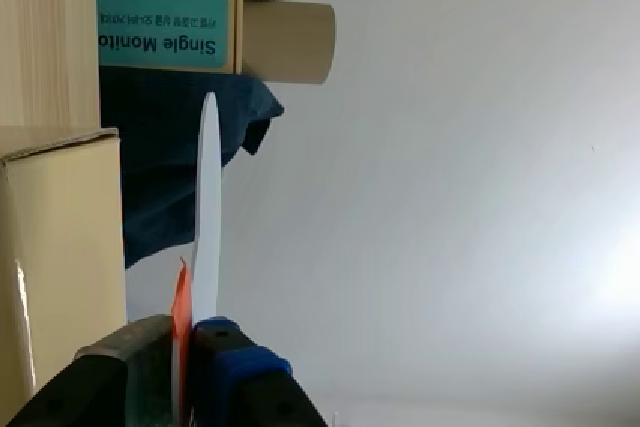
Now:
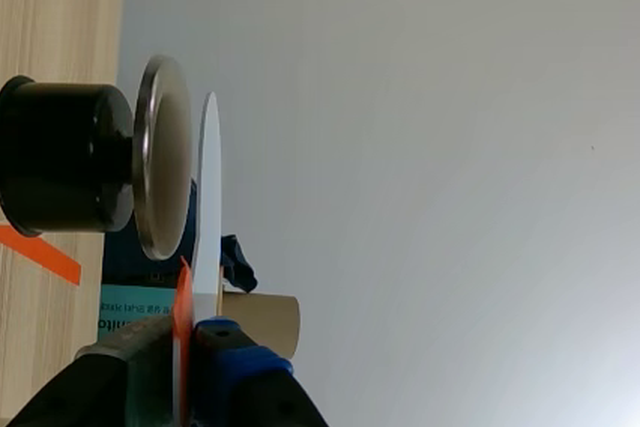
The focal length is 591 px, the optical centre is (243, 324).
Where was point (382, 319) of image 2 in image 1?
[426, 46]
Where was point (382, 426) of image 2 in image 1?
[414, 172]
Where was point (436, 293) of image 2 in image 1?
[494, 12]
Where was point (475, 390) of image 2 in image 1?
[521, 132]
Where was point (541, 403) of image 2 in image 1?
[591, 147]
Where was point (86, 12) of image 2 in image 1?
out of view
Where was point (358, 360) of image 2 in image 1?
[394, 96]
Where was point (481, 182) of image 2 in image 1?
out of view
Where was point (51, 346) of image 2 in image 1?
[41, 58]
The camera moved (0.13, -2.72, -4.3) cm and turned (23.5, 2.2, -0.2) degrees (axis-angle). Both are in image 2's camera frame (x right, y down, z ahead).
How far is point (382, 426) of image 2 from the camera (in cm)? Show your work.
Match in image 1: (414, 172)
Lens distortion: small
With the camera's turn undone = (414, 172) rotated by (-23.5, -2.2, 0.2) degrees = (387, 419)
Parallax in y = 419 − 426 = -7 px, too small to triangulate
Depth by eye ≈ 143.1 cm
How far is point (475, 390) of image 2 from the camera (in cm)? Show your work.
Match in image 1: (521, 132)
Lens distortion: small
With the camera's turn undone = (521, 132) rotated by (-23.5, -2.2, 0.2) degrees = (482, 383)
Parallax in x = 482 − 475 = 7 px, too small to triangulate
Depth by eye ≈ 132.6 cm
